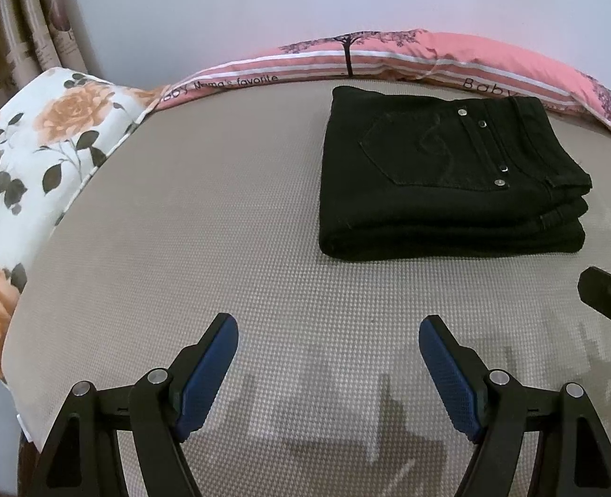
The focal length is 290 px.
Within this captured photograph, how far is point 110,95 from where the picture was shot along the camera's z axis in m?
0.423

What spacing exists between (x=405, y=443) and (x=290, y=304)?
0.418 feet

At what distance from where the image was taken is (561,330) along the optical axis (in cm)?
15.5

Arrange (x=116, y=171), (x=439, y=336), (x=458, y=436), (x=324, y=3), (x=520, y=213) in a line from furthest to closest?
(x=324, y=3) → (x=116, y=171) → (x=520, y=213) → (x=458, y=436) → (x=439, y=336)

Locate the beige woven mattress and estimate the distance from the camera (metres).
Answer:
[213,222], 0.272 metres

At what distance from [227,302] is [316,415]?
0.108m

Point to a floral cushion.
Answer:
(20,184)

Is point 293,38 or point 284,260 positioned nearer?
point 284,260

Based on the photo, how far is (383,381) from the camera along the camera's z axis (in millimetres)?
169

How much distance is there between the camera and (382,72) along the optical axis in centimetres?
38.6

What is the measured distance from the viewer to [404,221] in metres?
0.203

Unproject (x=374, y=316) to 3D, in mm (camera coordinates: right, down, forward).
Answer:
(48, 48, 195)

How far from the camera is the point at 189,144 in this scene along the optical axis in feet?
1.219

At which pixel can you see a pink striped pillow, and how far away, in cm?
(420, 58), 34.1 cm

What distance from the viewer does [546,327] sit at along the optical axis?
0.525ft

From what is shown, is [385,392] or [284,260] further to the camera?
[284,260]

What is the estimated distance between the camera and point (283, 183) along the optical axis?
11.29 inches

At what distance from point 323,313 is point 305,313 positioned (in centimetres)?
1.3

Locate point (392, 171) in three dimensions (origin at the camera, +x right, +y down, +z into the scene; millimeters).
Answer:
(74, -65, 234)

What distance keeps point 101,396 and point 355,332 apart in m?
0.160
